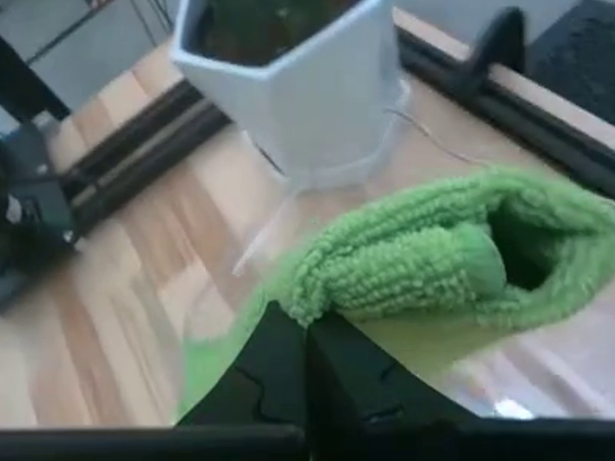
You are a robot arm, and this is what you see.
### What's the range from the camera to the surface at (105, 358)?
A) 27 inches
B) 93 inches
C) 15 inches
D) 50 inches
C) 15 inches

### distance from the surface at (606, 13) to the surface at (281, 402)?
A) 34 inches
B) 62 inches
C) 18 inches
A) 34 inches

### distance camera the surface at (606, 13)
A) 311 inches
B) 142 inches
C) 29 inches
D) 65 inches
C) 29 inches

